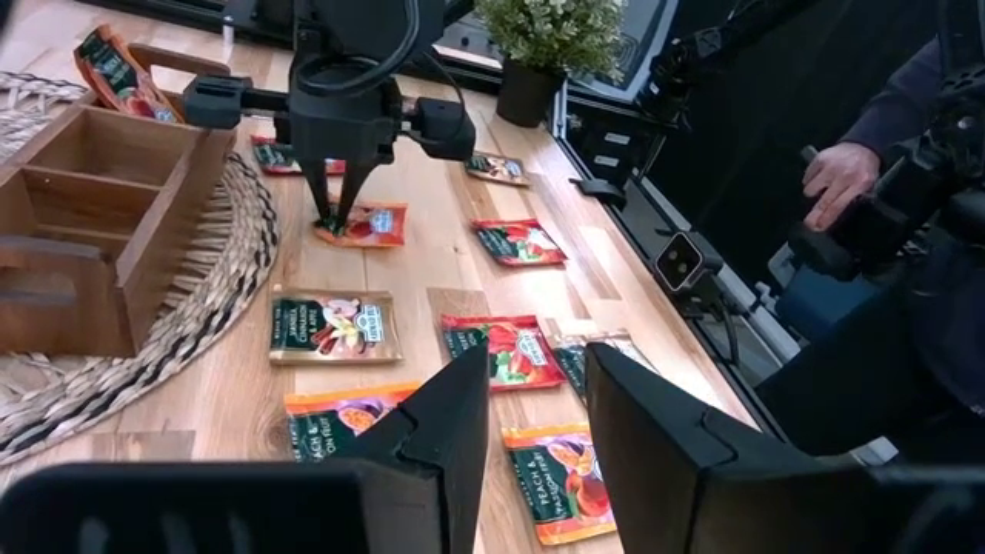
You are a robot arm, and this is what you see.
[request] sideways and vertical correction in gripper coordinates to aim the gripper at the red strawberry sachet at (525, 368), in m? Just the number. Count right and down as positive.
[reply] 0.009, 0.113
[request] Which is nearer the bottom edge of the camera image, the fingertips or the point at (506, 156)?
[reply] the fingertips
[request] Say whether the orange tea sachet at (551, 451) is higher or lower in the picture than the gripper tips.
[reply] lower
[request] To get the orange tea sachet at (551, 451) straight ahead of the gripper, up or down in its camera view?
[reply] down
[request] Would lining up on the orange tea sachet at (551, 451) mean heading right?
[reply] yes
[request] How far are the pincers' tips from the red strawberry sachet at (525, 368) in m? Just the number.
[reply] 0.227
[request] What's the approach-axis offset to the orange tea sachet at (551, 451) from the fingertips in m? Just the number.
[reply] 0.143
